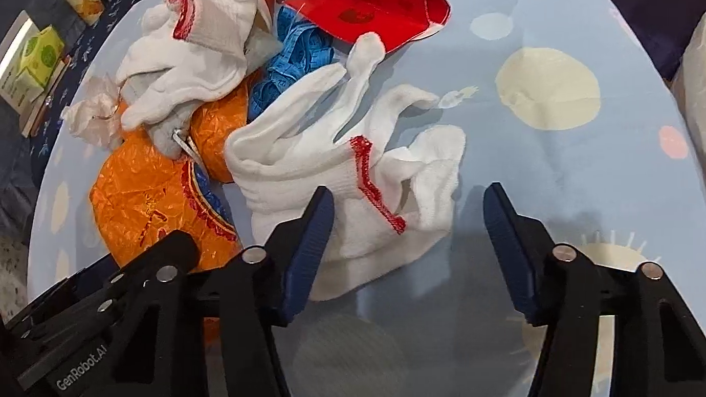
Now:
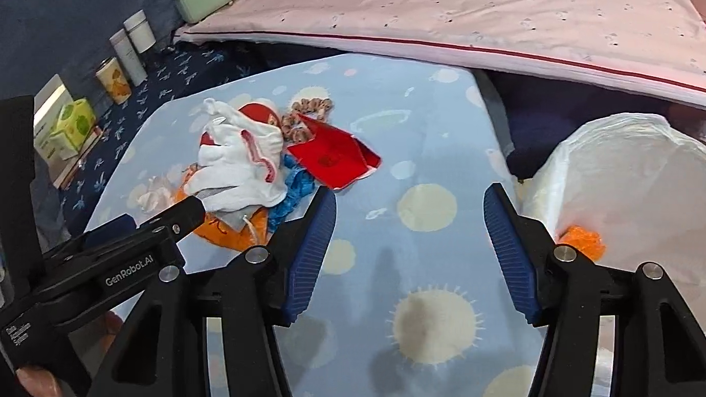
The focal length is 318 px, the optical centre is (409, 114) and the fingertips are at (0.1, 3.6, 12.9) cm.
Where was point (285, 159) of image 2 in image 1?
[281, 16]
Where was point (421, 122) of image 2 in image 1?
out of view
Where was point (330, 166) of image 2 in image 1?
[360, 22]
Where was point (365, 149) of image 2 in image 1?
out of view
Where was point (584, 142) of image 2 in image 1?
out of view
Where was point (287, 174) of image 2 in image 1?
[284, 38]
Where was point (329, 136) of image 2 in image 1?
out of view
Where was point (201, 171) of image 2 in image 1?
[134, 47]
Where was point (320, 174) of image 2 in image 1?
[344, 33]
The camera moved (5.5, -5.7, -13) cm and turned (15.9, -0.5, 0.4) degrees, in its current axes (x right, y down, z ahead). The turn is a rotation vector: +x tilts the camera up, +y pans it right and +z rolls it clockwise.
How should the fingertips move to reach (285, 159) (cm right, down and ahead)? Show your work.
Match in image 1: (281, 16)
Lens distortion: too large to triangulate
Depth by eye ≈ 31.3 cm
Right of the camera ≈ -13.0 cm
Down from the camera ≈ 4.8 cm
From the fingertips = (right, down, depth) - fingertips = (-13.0, 4.8, 31.3) - (0.1, 3.6, 12.9) = (-13.1, 1.2, 18.4) cm
Between the fingers? no
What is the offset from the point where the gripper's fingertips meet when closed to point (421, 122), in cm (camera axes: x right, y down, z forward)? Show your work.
Match in image 1: out of view, so can't triangulate
Depth by eye ≈ 35.7 cm
Right of the camera = (x - centre x) × depth / focal length = (421 - 409) × 35.7 / 318 = 1.3 cm
Down from the camera = (y - centre y) × depth / focal length = (122 - 114) × 35.7 / 318 = 0.9 cm
From the fingertips = (right, down, depth) - fingertips = (1.3, 0.9, 35.7) - (0.1, 3.6, 12.9) = (1.2, -2.7, 22.8) cm
Between the fingers? no
